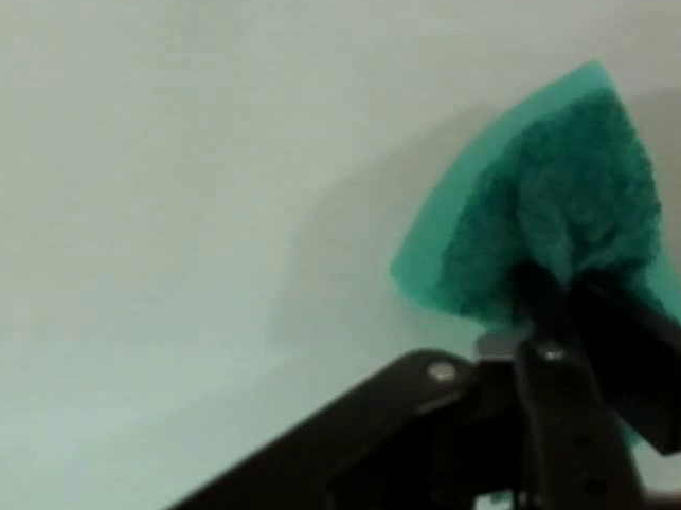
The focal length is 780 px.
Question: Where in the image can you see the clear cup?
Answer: No clear cup visible.

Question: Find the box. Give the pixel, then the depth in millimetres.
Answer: Not in this picture.

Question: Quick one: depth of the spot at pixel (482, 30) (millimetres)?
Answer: 168 mm.

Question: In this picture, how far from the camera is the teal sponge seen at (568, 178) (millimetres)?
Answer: 161 mm.

